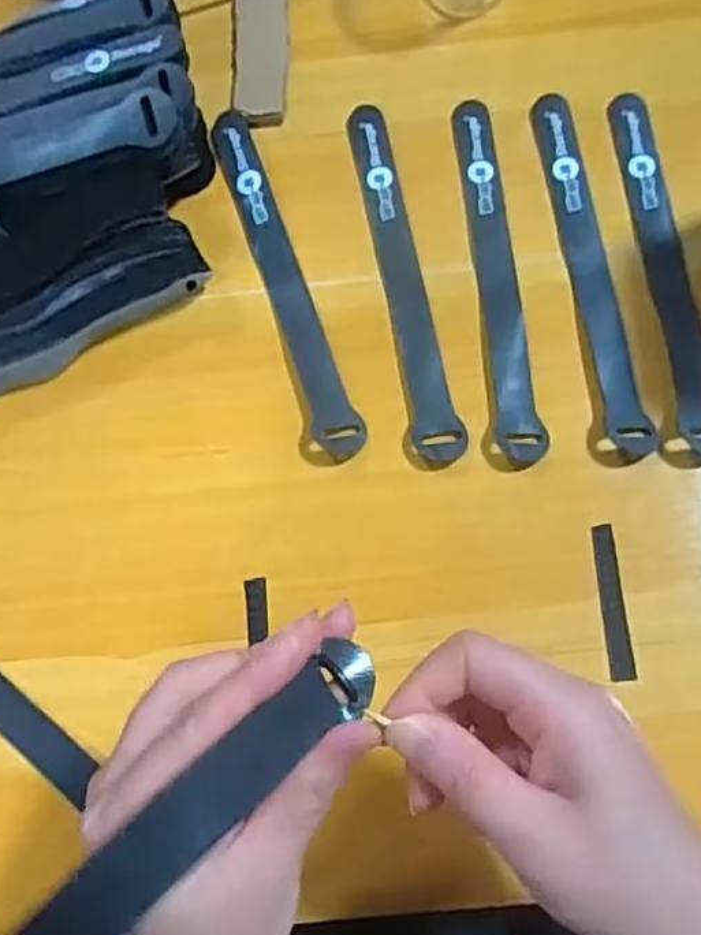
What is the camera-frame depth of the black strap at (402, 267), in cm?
40.9
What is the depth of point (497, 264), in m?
0.405
